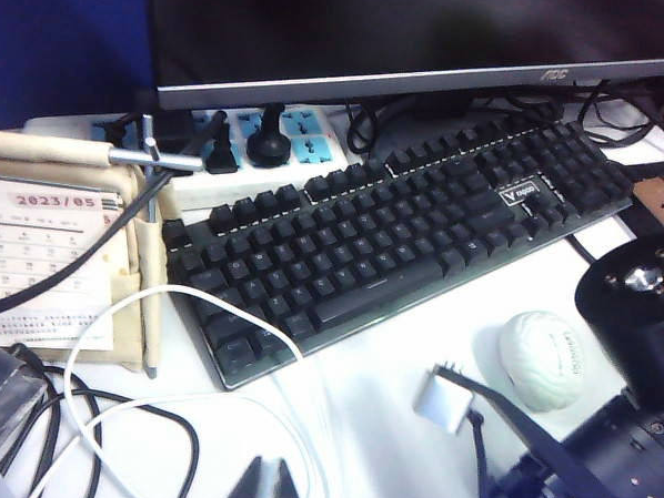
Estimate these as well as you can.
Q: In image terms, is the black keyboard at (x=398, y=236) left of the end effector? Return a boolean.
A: false
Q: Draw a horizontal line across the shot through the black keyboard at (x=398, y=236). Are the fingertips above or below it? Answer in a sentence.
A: In the shot, the fingertips are below the black keyboard at (x=398, y=236).
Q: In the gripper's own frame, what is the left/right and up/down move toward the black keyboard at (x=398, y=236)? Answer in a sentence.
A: Move the gripper 0.071 m to the right and 0.100 m down.
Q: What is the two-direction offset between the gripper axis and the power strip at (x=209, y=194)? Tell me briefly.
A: Shift 0.085 m to the left and 0.074 m down.
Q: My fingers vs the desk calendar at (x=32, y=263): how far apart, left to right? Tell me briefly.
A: My estimate is 0.159 m to the left.
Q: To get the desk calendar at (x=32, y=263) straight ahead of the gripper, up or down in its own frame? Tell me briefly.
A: Shift down.
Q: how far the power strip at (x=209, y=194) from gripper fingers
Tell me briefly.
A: The power strip at (x=209, y=194) is 0.351 m away.
